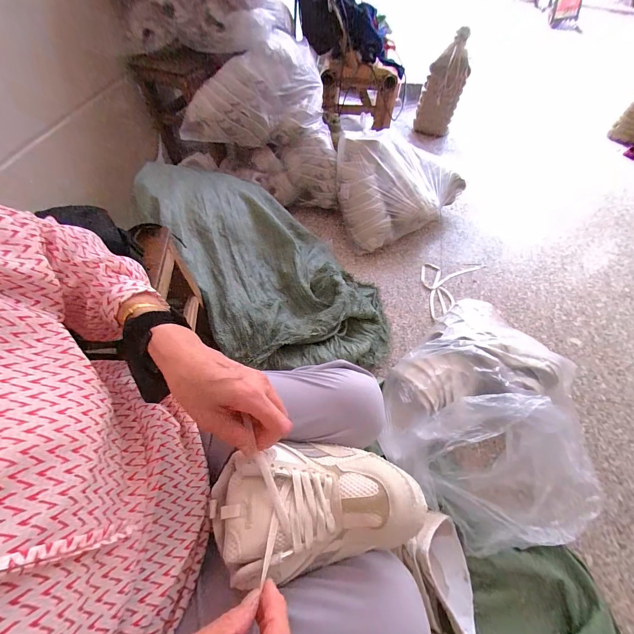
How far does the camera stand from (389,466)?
1.029ft

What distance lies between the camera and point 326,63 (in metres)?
1.122

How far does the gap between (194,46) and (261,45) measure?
7.29 inches

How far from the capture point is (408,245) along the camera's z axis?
1116mm

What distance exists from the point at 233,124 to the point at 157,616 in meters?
1.055

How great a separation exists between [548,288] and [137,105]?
5.035 ft

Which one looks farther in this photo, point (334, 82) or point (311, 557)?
point (334, 82)

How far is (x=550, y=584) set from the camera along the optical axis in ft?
1.887

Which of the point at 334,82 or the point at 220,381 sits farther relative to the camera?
the point at 334,82

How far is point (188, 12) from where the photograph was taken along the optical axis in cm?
72.8

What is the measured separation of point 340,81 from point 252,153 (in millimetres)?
539

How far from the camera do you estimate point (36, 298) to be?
0.265 metres

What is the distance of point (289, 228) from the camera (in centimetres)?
99.5

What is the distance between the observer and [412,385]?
26.72 inches

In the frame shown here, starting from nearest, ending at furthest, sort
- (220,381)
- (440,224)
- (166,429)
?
(220,381) < (166,429) < (440,224)

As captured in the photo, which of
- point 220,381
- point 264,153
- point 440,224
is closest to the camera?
point 220,381

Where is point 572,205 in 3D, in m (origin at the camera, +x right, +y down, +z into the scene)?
(1.104, -0.484, 1.245)

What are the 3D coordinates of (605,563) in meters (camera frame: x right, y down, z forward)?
(0.615, 0.526, 0.614)

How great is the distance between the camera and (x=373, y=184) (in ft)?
3.274

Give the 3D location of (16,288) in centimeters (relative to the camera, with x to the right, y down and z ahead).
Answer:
(-26.0, -2.5, 24.9)

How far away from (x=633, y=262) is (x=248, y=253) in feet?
4.579

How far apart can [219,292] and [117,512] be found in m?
0.558

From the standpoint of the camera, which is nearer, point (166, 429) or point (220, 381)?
point (220, 381)
